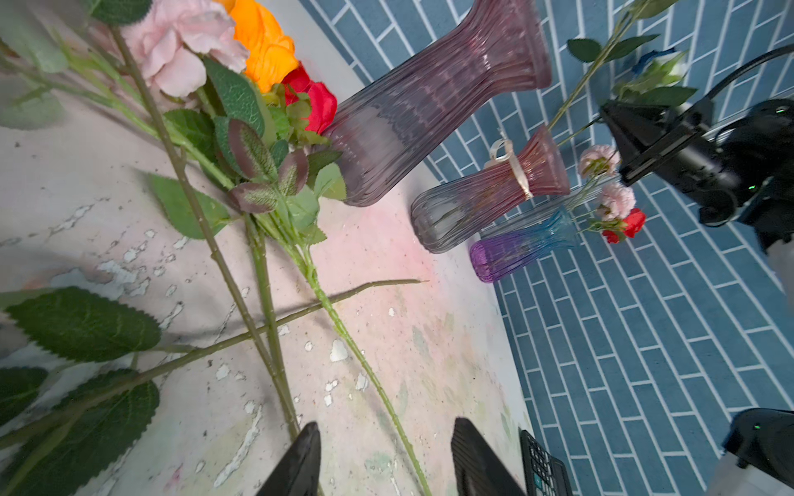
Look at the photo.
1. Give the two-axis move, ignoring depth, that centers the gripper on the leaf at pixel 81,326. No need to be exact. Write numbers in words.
Left by one hundred eight millimetres, then up by twenty-eight millimetres.
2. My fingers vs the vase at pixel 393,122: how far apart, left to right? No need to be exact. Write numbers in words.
Right by ten millimetres.
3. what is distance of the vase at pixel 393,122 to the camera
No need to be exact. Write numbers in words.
Two hundred sixty-four millimetres.
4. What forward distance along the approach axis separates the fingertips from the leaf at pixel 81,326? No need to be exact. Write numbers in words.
Twenty millimetres.
